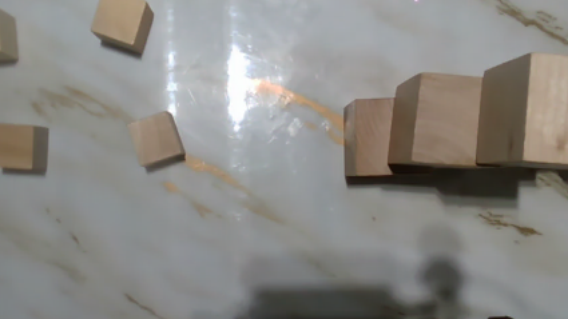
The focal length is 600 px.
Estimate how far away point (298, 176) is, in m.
0.427
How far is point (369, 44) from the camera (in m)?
0.424
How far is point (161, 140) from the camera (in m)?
0.400
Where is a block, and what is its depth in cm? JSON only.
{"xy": [553, 119], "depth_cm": 27.8}
